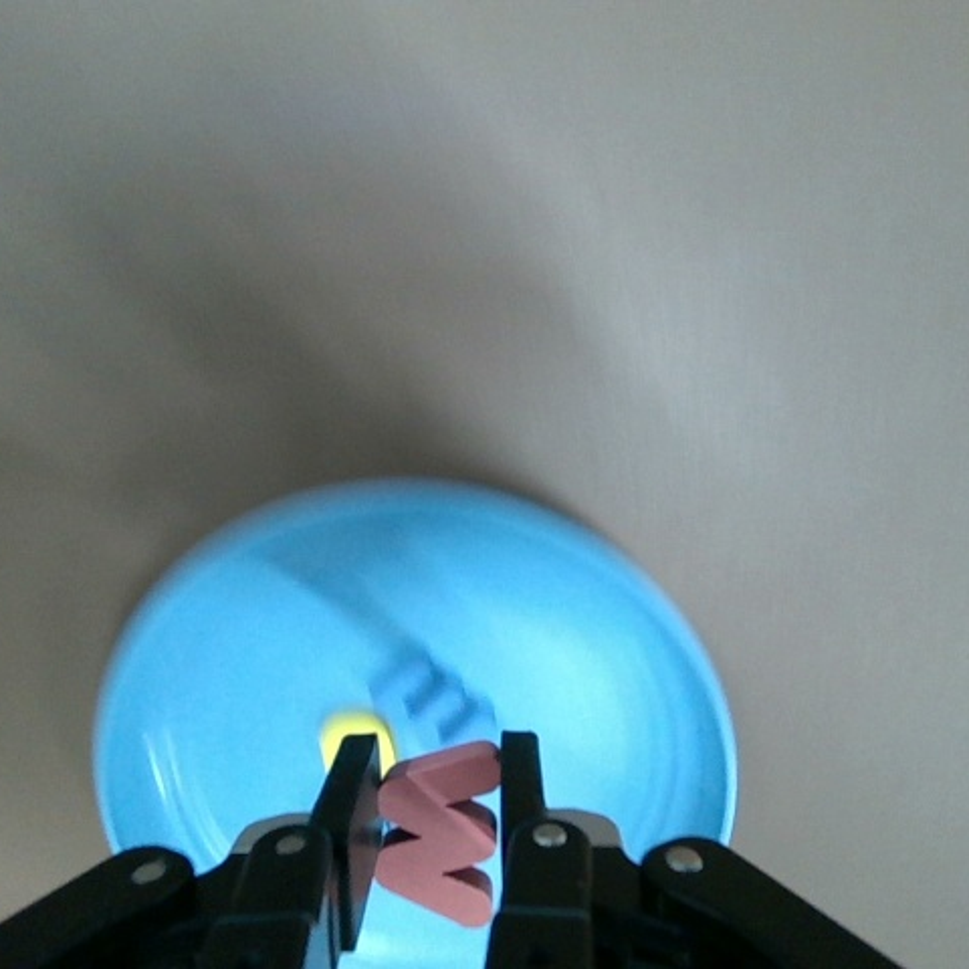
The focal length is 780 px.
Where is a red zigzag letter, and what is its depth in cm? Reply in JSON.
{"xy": [443, 836], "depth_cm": 14.9}
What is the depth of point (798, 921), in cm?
9.6
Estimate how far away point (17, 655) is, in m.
0.255
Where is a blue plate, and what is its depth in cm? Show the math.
Position in the image: (439, 606)
Endpoints: (106, 681), (707, 661)
Span in the image = sqrt((707 - 106)^2 + (681 - 661)^2) = 601 px
Actual span: about 17.7 cm
Depth = focal length * actual span / span in the image = 780 * 17.7 / 601 = 23.0 cm
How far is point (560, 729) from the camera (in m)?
0.253
